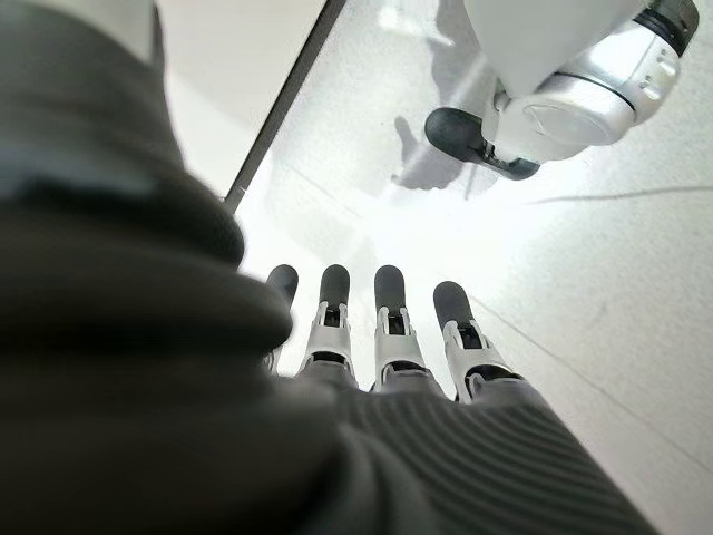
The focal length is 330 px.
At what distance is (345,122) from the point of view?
607 mm

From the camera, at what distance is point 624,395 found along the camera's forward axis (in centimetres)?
51.9

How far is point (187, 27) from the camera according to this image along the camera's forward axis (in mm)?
349

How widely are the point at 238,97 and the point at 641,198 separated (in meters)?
0.614

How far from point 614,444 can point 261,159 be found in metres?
0.786

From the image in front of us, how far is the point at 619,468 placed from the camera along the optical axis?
0.533m

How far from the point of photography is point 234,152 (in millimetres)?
547

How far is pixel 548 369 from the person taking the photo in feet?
1.839

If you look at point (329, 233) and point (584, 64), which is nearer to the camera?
point (584, 64)

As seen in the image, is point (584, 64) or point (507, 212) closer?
point (584, 64)

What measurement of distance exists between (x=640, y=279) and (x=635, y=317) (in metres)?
0.059

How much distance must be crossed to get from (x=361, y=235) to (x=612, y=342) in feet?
1.449

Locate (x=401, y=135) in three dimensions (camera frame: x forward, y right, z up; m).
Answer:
(0.586, 0.130, 0.243)

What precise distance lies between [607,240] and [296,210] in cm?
52.6

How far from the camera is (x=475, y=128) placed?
51.5 cm

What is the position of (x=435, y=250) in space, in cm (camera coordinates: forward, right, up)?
(60.0, 19.4, 3.9)

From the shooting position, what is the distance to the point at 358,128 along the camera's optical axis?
603 millimetres

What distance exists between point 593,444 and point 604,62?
23.65 inches

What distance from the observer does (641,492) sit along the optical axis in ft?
1.721

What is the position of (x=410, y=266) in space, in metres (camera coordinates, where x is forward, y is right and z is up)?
(0.615, 0.153, 0.009)
